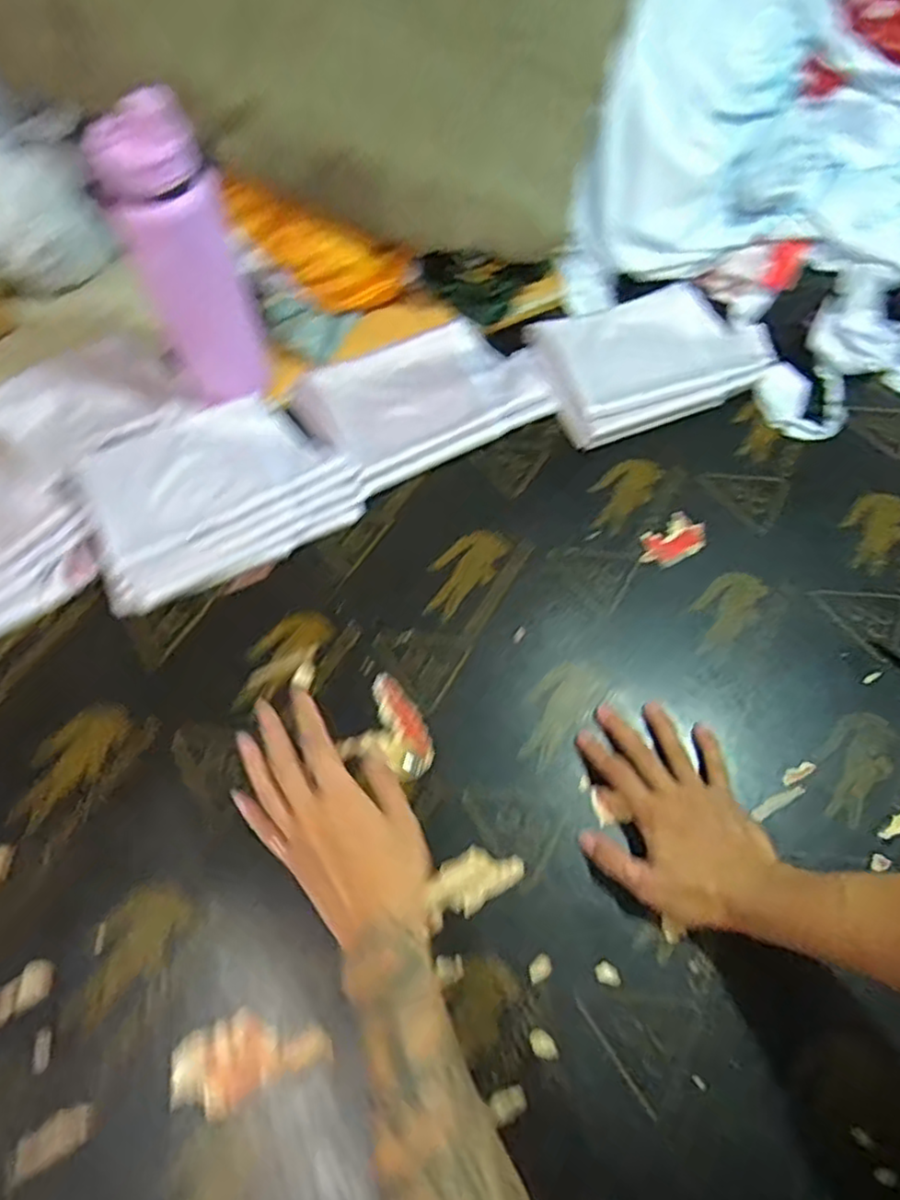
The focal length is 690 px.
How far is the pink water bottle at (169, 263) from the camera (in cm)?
65.6
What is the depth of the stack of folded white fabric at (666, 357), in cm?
82.7
